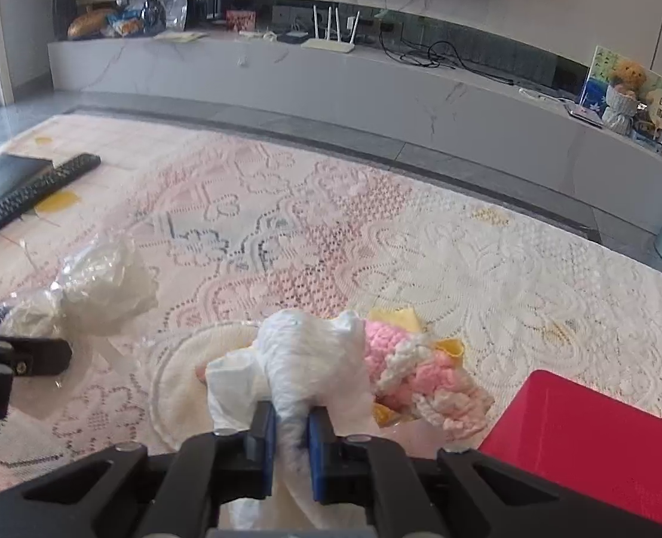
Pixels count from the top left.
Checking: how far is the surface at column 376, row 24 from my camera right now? 169.2cm
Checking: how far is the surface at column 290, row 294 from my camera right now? 38.6cm
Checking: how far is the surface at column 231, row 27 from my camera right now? 189.3cm
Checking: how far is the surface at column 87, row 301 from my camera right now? 17.4cm
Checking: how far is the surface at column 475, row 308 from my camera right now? 39.6cm
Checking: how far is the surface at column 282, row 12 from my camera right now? 178.1cm
